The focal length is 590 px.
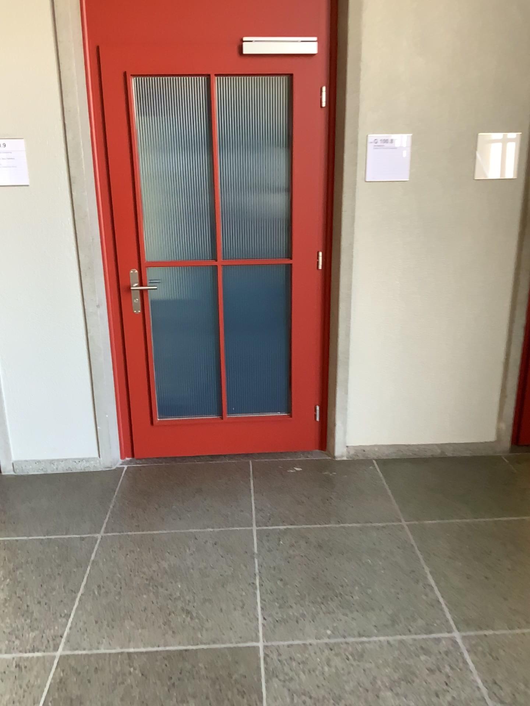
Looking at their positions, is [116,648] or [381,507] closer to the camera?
[116,648]

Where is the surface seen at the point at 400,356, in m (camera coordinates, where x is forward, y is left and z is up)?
(3.17, -0.74, -0.06)

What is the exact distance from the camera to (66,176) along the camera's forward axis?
2.78 meters

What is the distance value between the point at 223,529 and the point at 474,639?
1121 millimetres

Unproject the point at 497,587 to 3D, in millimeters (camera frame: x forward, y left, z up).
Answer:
(2268, -900, -936)

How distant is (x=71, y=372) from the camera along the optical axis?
3072 millimetres

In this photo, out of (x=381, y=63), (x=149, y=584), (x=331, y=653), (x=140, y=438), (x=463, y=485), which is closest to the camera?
(x=331, y=653)

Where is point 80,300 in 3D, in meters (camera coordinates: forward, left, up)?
(2.97, 0.93, 0.23)

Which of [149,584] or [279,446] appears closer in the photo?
[149,584]

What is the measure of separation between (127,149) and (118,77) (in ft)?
1.05

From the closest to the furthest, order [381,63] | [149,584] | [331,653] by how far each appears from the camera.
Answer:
[331,653]
[149,584]
[381,63]

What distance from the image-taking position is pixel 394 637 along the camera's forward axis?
2039 millimetres

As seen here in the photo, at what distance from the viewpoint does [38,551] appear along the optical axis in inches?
98.5

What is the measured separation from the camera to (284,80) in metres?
2.80

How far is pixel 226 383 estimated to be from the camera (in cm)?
324

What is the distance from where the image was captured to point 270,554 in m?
2.47

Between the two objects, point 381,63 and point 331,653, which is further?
point 381,63

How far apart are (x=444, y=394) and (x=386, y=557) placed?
43.9 inches

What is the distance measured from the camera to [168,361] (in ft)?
10.3

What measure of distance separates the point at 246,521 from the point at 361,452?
2.94 ft

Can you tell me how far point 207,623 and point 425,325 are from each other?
1838 mm

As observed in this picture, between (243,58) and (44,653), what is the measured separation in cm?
258

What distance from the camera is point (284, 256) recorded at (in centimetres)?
306
